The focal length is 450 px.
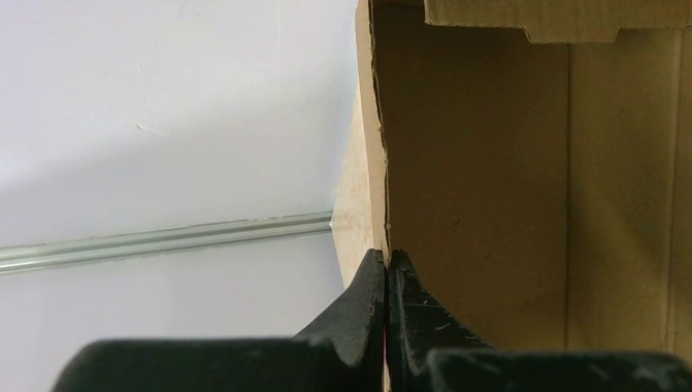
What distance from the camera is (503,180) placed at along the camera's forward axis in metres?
0.19

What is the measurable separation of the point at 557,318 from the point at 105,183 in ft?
1.96

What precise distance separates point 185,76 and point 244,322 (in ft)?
1.30

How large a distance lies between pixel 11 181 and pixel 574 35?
0.67 meters

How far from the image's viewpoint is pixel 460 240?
19.2 centimetres

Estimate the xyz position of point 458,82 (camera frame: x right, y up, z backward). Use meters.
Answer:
(0.048, 0.048, -0.186)

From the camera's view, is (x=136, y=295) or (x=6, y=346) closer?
(x=6, y=346)

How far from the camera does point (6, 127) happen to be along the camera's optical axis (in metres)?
0.51

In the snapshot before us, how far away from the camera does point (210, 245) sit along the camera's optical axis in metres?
0.78

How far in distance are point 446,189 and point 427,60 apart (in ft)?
0.18

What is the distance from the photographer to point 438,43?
18.2 centimetres

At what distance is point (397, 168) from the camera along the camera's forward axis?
0.18m

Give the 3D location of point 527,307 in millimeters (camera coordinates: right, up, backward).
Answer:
(84, -52, -199)

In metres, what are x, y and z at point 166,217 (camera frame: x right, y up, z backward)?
(-0.274, -0.033, -0.715)

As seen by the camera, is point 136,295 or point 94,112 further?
point 136,295

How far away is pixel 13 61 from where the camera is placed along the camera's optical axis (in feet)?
1.47

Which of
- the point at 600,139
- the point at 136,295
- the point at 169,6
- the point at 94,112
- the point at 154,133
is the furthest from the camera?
the point at 136,295

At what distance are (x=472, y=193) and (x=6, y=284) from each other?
30.64 inches

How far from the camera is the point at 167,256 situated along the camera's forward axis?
762mm

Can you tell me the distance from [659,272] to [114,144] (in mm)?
578

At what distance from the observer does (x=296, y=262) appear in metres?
0.78

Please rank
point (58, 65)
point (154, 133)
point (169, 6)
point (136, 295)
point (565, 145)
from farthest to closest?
point (136, 295)
point (154, 133)
point (58, 65)
point (169, 6)
point (565, 145)

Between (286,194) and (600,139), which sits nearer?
(600,139)
